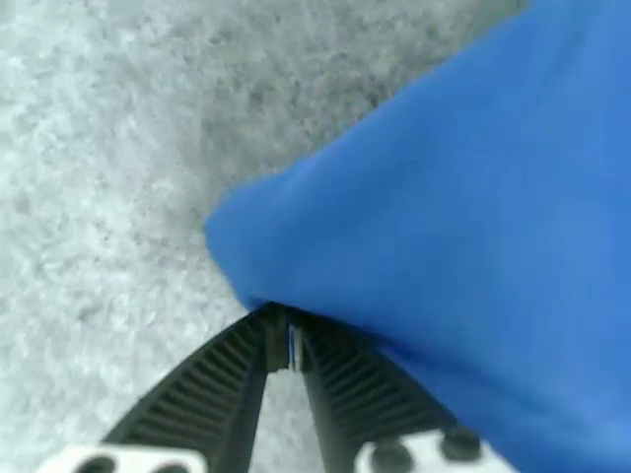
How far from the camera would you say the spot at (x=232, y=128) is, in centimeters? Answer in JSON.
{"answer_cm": 11.4}
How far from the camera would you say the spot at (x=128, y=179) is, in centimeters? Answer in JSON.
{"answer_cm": 11.8}
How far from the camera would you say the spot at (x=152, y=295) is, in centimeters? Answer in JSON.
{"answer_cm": 12.7}
